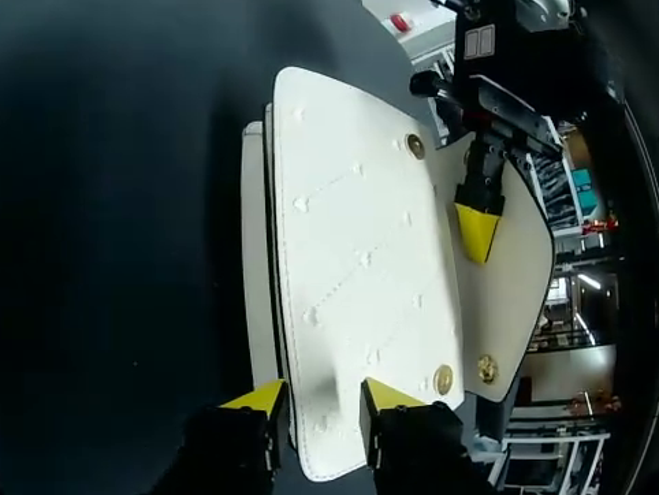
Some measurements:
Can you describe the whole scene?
A white bag-like item with stitched lines and round gold-coloured fittings is on a dark, smooth surface. Yellow-tipped gripper fingers are near its bottom edge, and another yellow-tipped gripper is at its open flap. Shelves and lights of a room can be seen in the background on the right.
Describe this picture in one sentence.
Grippers with yellow tips are handling a white bag or purse with its flap open on a dark surface.
What distance separates the white quilted bag near (362, 250) from the camera?
approx. 136 millimeters
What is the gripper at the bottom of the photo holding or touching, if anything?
The edge of the white bag-like item
